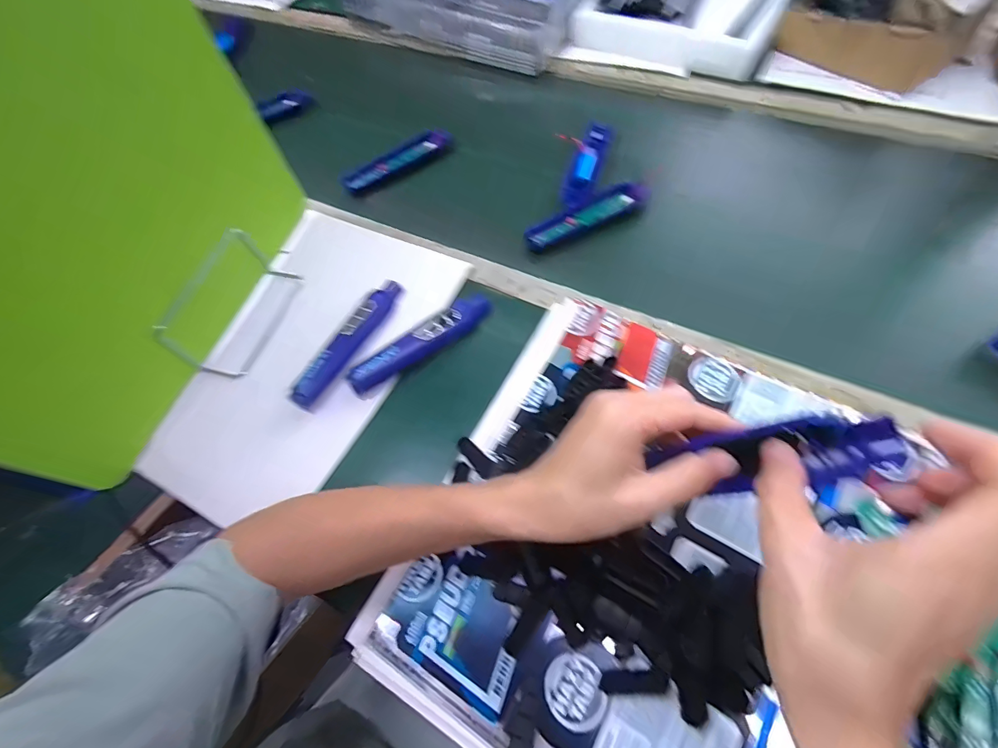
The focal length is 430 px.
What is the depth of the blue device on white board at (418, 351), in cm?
46.6
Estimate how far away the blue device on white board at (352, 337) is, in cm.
47.2
